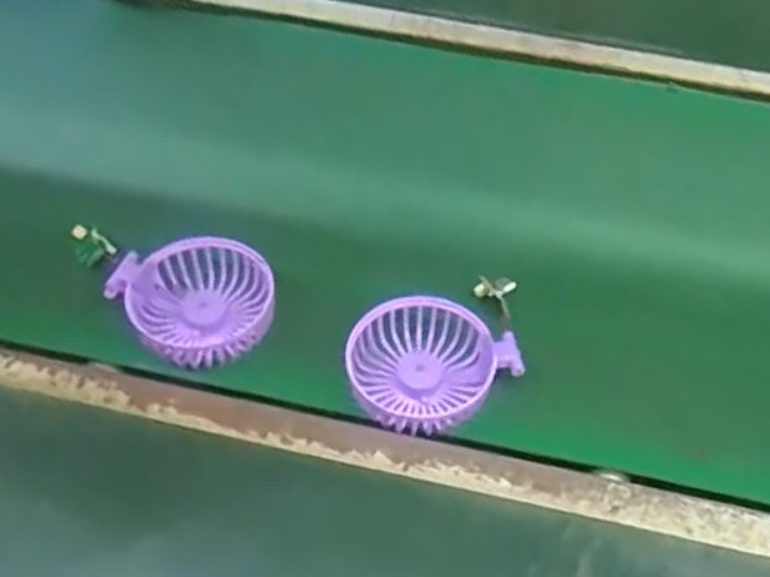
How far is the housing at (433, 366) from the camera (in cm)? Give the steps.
Edges: (343, 365), (524, 365)
Actual size ≈ 11.1 cm
Size in the image = 524 − 343 = 181 px
Focal length ≈ 810 px
Distance = focal length × actual size ÷ size in the image = 810 × 11.1 ÷ 181 = 49.7 cm
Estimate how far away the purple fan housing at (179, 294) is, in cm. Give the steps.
Edges: (103, 295), (274, 295)
Actual size ≈ 11.0 cm
Size in the image = 274 − 103 = 171 px
Distance = focal length × actual size ÷ size in the image = 810 × 11.0 ÷ 171 = 52.1 cm
